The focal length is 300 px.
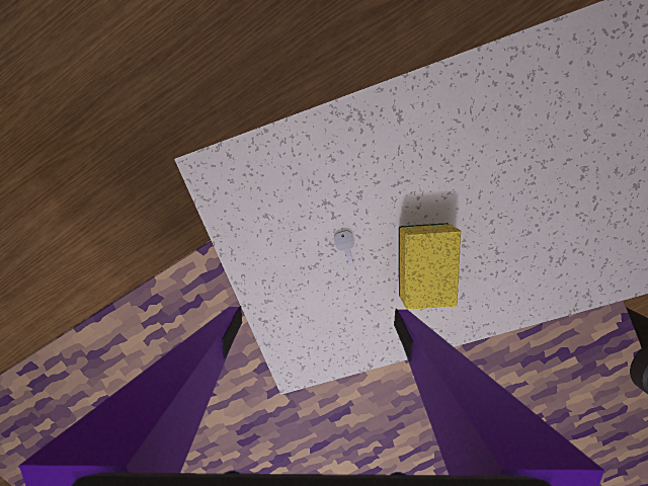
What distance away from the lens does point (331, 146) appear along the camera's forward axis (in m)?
0.34

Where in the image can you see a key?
(345, 244)

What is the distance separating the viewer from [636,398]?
0.43 m

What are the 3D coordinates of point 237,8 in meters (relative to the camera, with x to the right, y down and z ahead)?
(-0.241, -0.653, 0.846)

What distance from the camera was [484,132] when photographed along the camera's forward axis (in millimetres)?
334

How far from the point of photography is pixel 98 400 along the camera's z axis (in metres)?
0.44

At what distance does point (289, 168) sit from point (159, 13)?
0.86 metres

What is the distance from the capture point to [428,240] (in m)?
0.33

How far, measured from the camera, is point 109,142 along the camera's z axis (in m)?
0.95

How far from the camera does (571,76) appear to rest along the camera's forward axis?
318 mm

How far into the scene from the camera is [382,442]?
0.45 metres

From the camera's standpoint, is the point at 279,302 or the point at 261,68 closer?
the point at 279,302

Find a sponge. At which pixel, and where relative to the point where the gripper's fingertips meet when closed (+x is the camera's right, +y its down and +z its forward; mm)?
(428, 265), offset (120, -14, 174)

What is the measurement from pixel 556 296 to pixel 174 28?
43.09 inches

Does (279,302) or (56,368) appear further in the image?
(56,368)

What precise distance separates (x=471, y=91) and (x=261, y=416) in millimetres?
497

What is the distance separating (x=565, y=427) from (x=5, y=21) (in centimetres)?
159.8

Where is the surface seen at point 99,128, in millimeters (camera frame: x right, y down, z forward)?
(-691, -354, 935)

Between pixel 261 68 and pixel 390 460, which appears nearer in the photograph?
pixel 390 460
